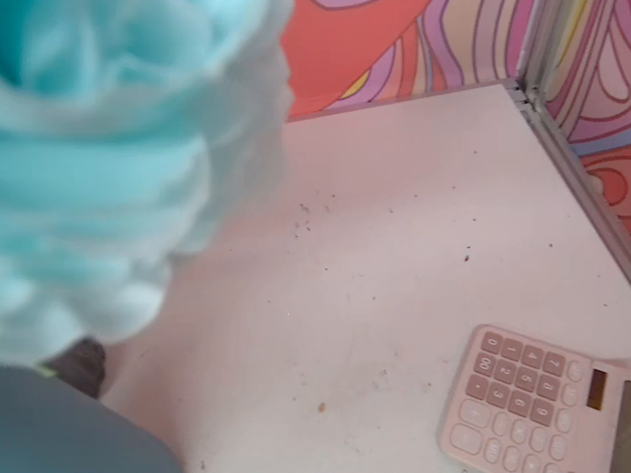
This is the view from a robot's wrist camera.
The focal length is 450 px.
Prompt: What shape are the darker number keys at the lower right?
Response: Squares with rounded corners

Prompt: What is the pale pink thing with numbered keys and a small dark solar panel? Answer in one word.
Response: Calculator

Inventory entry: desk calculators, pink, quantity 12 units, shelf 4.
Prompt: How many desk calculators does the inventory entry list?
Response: The entry lists 12 units.

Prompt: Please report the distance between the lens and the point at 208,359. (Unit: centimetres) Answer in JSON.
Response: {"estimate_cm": 42.7}

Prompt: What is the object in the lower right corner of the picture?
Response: A pink calculator

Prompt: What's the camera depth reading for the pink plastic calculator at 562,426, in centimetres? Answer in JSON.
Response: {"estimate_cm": 32.9}

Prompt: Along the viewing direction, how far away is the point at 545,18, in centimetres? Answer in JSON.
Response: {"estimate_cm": 60.2}

